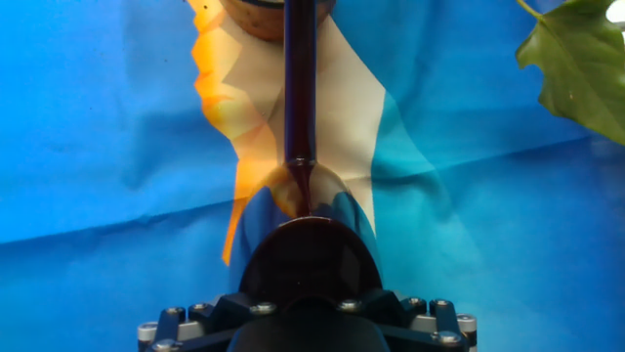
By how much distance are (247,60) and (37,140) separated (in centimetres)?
18.6

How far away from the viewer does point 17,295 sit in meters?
0.36

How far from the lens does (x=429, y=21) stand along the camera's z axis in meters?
0.39

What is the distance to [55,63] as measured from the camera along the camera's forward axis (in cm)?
37.2

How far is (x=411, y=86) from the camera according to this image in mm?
383

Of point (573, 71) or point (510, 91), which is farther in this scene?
point (510, 91)

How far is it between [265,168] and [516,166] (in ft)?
0.72

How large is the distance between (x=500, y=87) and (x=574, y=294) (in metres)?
0.19

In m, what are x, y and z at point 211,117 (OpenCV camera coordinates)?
(-0.088, -0.046, 0.374)

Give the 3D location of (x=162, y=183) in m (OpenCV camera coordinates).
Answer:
(-0.129, 0.010, 0.372)

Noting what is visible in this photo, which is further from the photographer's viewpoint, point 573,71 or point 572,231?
point 572,231

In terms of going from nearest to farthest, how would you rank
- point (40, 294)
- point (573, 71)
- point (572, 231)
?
point (573, 71) < point (40, 294) < point (572, 231)

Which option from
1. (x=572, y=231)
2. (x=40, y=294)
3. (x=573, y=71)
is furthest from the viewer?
(x=572, y=231)

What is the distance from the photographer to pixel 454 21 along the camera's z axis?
1.284 ft

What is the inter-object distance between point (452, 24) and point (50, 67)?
346mm

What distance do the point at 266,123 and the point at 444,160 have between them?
0.518ft

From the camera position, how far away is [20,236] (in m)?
0.36

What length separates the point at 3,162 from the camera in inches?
14.40

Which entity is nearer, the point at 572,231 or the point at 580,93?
the point at 580,93

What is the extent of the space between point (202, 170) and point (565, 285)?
1.088 ft

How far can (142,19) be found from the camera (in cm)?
37.7

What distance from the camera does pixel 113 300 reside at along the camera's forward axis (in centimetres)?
36.6

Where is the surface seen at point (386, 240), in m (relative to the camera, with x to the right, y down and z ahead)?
(0.061, 0.059, 0.382)
